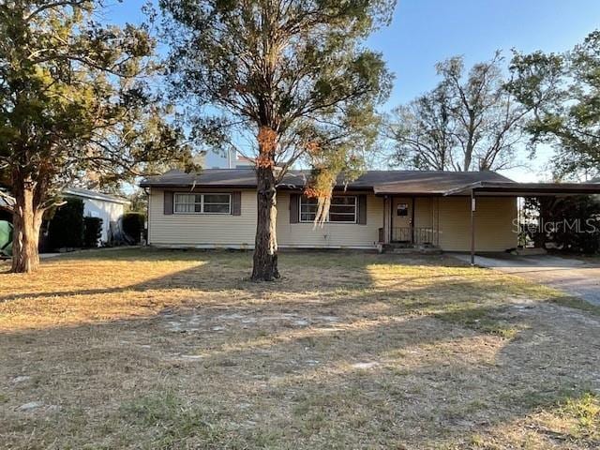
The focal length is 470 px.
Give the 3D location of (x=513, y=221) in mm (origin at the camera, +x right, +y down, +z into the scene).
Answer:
(8311, -128, 18141)

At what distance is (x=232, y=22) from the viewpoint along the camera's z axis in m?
8.57

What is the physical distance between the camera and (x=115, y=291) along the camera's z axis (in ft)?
27.5

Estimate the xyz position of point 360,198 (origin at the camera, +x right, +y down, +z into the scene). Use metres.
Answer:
(2.36, -1.04, 18.14)

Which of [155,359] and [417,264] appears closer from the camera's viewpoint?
[155,359]

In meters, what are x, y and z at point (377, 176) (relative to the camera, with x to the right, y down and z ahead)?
(3.28, -2.04, 19.72)

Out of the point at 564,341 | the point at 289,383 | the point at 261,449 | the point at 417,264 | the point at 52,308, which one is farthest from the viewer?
the point at 417,264

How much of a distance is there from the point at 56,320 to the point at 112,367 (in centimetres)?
241

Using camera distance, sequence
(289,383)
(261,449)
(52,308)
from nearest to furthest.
(261,449), (289,383), (52,308)

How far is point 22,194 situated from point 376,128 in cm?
811

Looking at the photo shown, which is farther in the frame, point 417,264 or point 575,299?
point 417,264

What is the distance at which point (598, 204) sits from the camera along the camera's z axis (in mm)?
17516

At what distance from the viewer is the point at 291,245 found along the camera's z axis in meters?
18.0

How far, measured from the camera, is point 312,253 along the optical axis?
1686 cm

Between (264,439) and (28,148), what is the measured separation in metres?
8.95

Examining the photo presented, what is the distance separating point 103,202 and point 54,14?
14574 millimetres

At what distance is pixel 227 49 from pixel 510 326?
6.83 meters

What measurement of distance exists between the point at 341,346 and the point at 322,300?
2724 mm

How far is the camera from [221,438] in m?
2.78

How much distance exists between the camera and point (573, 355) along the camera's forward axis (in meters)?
4.64

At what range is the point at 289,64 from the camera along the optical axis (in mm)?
9219

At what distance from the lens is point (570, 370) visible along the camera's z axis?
4180 mm

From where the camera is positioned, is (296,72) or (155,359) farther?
(296,72)
